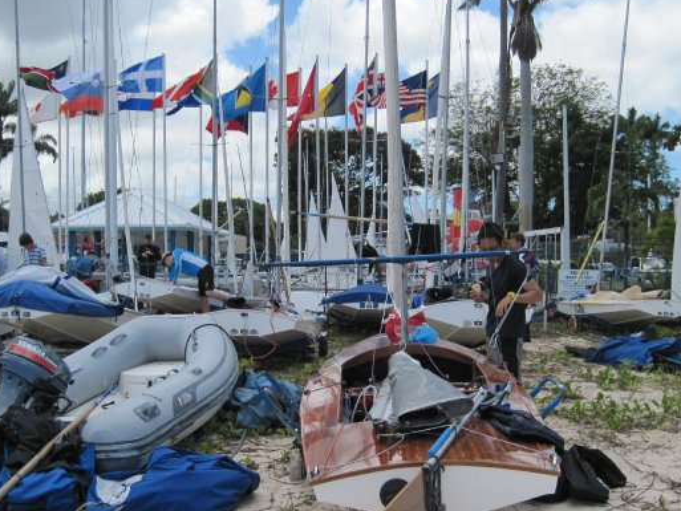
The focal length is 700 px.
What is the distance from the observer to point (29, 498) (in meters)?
4.19

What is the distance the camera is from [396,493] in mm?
3468

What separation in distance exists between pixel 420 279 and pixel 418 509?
11028 millimetres

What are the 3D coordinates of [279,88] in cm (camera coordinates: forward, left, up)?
(1358, 118, 324)

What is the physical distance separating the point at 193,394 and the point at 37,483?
152cm

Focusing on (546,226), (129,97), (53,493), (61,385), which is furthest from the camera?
(546,226)

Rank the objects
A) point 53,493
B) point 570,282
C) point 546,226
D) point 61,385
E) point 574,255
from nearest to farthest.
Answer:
point 53,493 → point 61,385 → point 570,282 → point 574,255 → point 546,226

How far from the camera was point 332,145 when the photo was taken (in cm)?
4876

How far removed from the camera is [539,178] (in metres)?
38.0

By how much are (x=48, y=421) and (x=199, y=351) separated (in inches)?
72.8

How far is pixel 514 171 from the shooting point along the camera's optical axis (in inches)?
1527

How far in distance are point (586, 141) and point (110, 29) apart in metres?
30.1

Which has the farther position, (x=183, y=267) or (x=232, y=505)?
(x=183, y=267)

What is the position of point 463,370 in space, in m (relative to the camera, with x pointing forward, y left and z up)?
(5.80, -1.02, -0.95)

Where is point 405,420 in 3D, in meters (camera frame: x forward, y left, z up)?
(3.92, -0.36, -0.92)

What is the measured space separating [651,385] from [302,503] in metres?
5.44

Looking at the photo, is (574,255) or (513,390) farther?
(574,255)

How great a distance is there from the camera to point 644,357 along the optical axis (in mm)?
9545

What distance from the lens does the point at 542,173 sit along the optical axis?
37867 millimetres

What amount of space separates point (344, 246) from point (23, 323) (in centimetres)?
1008

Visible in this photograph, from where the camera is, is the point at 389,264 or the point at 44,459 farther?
the point at 389,264

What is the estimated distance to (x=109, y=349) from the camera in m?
6.69

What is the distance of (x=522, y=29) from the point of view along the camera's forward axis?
58.4 feet
